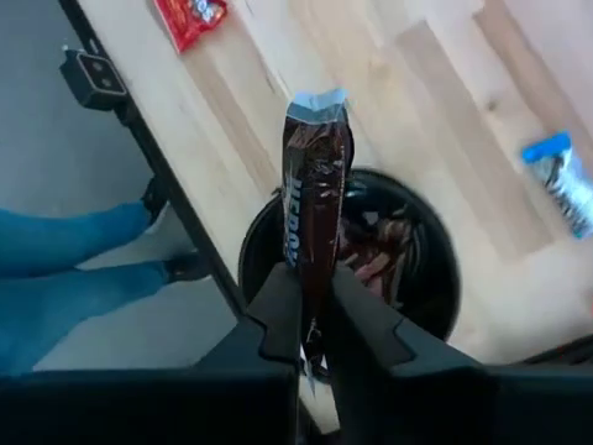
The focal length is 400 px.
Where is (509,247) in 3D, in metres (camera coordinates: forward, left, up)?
(0.345, -0.180, -0.021)

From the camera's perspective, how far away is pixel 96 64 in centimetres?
38.1

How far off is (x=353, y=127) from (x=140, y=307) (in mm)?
1290

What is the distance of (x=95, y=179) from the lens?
141.8 cm

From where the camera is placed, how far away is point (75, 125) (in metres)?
1.405

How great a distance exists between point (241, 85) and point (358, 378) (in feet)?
1.156

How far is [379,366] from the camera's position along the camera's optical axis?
0.207ft

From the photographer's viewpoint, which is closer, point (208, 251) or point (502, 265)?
point (502, 265)

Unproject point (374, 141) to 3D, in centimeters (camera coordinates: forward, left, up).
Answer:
(36.0, -6.9, 7.2)

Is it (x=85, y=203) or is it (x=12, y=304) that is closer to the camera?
(x=12, y=304)

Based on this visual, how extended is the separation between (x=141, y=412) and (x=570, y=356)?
1.281 ft

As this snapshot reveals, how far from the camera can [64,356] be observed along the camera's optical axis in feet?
5.057

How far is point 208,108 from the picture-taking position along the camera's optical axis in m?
0.393

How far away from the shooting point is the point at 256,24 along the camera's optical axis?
37.0 cm

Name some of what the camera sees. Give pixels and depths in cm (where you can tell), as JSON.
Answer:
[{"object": "black bucket", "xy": [433, 291]}, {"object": "dark brown candy bar", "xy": [315, 161], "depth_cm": 8.5}]

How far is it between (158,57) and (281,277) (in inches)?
14.75

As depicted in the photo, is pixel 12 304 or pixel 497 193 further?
pixel 12 304

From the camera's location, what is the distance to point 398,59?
1.132ft
